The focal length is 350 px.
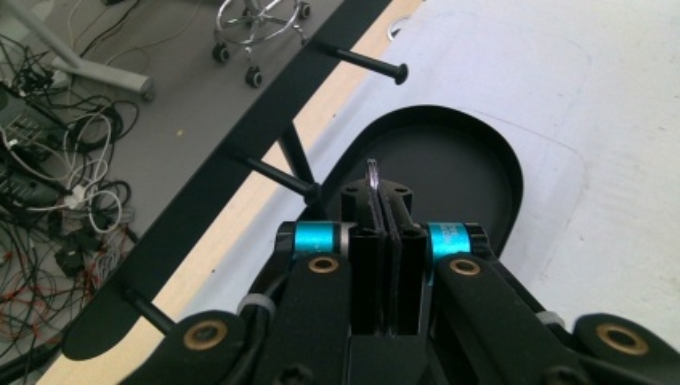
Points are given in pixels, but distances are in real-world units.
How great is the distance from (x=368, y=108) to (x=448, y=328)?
32.5 cm

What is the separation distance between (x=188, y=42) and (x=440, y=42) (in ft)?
4.525

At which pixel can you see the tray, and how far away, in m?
[456, 156], 0.333 m

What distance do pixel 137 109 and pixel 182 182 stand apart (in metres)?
0.409

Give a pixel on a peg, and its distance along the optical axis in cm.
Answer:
(276, 170), 14.3 cm

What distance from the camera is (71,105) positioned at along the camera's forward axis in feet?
4.463

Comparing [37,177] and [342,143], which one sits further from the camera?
[37,177]

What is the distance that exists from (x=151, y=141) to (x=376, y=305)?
1.374 meters

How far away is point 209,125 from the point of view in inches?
49.29

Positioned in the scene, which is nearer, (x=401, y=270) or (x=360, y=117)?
(x=401, y=270)

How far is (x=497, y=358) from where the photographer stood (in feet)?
0.163

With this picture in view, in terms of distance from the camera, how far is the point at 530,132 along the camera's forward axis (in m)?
0.332

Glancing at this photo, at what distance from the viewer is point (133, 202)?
1.153 meters

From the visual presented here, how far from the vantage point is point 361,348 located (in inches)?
10.63

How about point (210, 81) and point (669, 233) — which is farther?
point (210, 81)

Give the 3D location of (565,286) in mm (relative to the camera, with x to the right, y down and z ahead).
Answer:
(177, 75, 269)

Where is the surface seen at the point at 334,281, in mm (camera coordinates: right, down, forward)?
(-1, 18, 68)

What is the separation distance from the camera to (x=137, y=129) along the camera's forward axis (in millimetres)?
1289

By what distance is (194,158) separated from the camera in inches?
47.22
